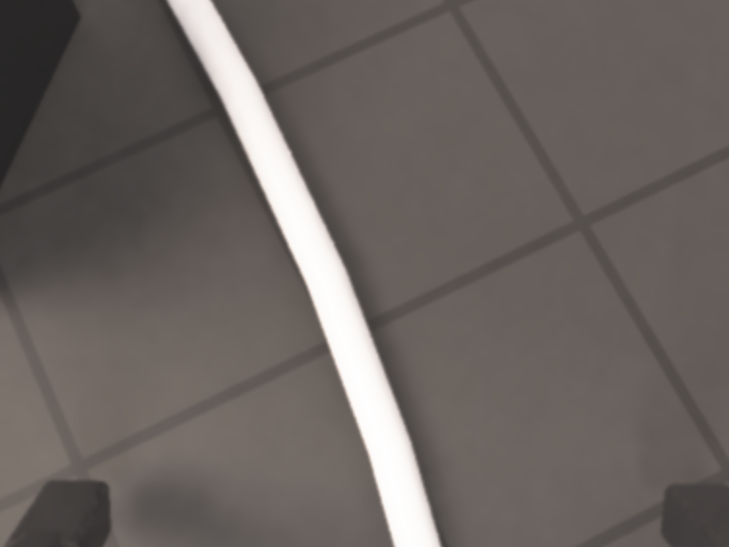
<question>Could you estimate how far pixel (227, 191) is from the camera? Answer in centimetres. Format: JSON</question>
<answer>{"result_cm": 15.6}</answer>
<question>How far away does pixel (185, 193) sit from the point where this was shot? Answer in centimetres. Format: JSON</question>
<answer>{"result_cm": 15.6}</answer>
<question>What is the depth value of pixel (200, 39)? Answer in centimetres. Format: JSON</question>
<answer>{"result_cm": 15.7}</answer>
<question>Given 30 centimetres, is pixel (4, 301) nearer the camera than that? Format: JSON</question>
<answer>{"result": true}</answer>
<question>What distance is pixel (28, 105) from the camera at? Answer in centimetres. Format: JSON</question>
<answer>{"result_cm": 15.4}</answer>
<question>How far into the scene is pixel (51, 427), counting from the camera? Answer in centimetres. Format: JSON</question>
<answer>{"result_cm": 14.4}</answer>
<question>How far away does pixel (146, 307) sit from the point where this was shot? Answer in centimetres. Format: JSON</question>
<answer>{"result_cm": 15.0}</answer>
